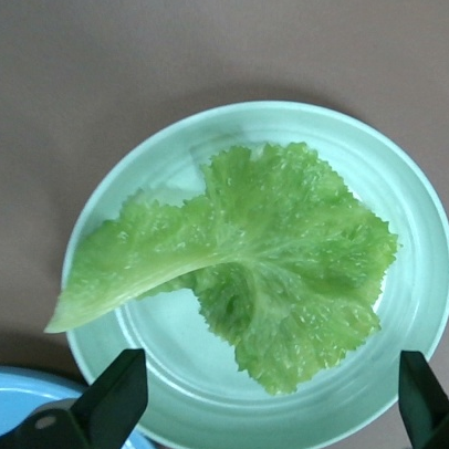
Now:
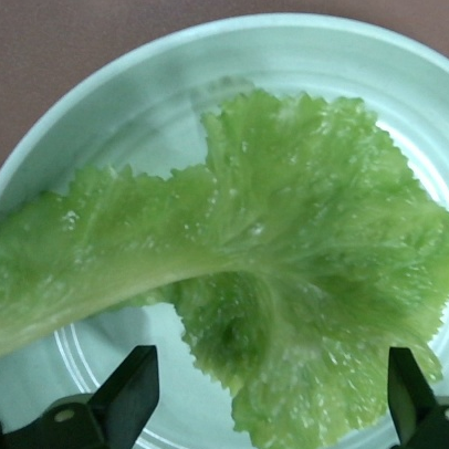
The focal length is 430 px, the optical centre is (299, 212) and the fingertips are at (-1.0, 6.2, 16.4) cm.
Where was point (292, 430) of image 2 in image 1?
[276, 367]
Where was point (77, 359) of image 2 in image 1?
[130, 328]
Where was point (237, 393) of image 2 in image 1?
[237, 344]
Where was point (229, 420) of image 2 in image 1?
[234, 365]
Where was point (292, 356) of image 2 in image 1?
[270, 316]
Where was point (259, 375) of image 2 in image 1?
[250, 329]
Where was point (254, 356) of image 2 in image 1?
[247, 319]
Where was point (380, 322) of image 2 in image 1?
[335, 292]
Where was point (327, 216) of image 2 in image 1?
[289, 222]
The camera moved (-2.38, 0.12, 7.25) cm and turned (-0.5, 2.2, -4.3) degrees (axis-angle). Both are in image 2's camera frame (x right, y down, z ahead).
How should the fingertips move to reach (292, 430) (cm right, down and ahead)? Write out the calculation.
Same point in image 1: (276, 367)
Lens distortion: small
Corrected for the turn = (276, 367) rotated by (0.5, -2.2, 4.3) degrees = (248, 361)
Parallax in y = 361 − 430 = -69 px
Pixels from centre = 361 − 212 = 149 px
Depth = (focal length × move down − pixels from centre × move ahead) ÷ parallax = (430 × 0.12 − 149 × 7.25) ÷ (-69) = (51.6 − 1080.25) ÷ (-69) = -1028.65 ÷ (-69) = 14.9 cm
Right of the camera = (x − centre x) × depth ÷ focal length = (292 − 299) × 14.9 ÷ 430 = -0.2 cm
Down from the camera = (y − centre y) × depth ÷ focal length = (430 − 212) × 14.9 ÷ 430 = 7.6 cm
Offset = (right, down, depth) − fingertips = (-0.2, 7.6, 14.9) − (-1.0, 6.2, 16.4) = (0.8, 1.4, -1.5) cm
If I closed now, would that point be between the fingertips? maybe
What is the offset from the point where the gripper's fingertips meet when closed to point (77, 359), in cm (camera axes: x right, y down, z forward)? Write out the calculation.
Same point in image 1: (130, 328)
Lens distortion: small
Corrected for the turn = (130, 328) rotated by (0.5, -2.2, 4.3) degrees = (103, 312)
Parallax in y = 312 − 359 = -47 px
Pixels from centre = 312 − 212 = 100 px
Depth = (focal length × move down − pixels from centre × move ahead) ÷ parallax = (430 × 0.12 − 100 × 7.25) ÷ (-47) = (51.6 − 725) ÷ (-47) = -673.4 ÷ (-47) = 14.3 cm
Right of the camera ≈ -7.5 cm
Down from the camera ≈ 5.0 cm
Offset = (right, down, depth) − fingertips = (-7.5, 5.0, 14.3) − (-1.0, 6.2, 16.4) = (-6.5, -1.2, -2.1) cm
If I closed now, would that point be between the fingertips? no
